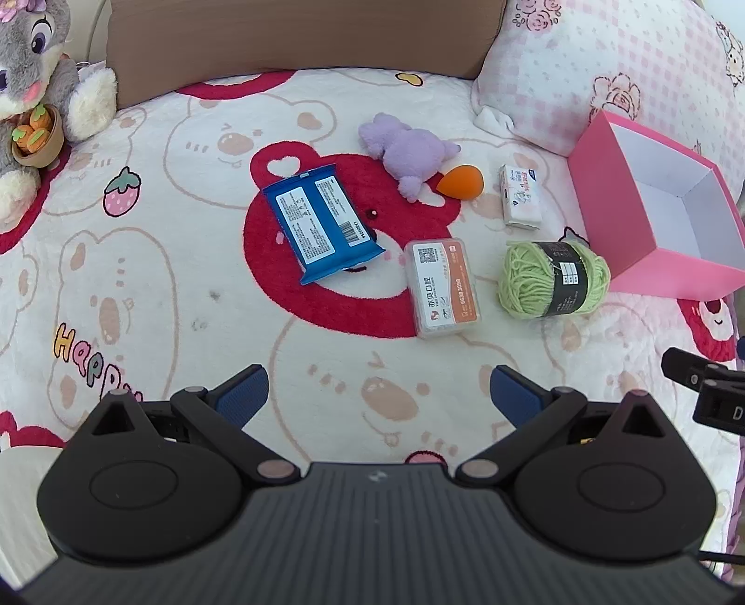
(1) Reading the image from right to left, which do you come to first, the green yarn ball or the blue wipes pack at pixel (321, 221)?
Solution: the green yarn ball
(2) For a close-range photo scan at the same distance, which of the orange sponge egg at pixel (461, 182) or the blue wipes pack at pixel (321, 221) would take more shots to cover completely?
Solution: the blue wipes pack
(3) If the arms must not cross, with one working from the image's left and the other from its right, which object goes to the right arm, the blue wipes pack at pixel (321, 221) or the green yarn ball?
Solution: the green yarn ball
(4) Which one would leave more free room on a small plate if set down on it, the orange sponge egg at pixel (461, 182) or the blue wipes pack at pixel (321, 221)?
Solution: the orange sponge egg
